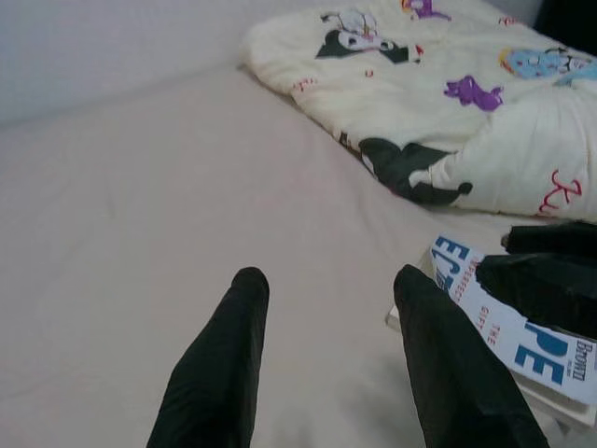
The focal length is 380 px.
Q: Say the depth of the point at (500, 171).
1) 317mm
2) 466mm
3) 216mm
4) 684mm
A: 2
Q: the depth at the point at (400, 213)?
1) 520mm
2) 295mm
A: 1
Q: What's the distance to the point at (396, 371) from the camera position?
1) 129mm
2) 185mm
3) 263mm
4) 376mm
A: 4
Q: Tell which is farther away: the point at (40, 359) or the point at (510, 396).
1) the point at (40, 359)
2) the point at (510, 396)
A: 1
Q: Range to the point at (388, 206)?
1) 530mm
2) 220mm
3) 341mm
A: 1
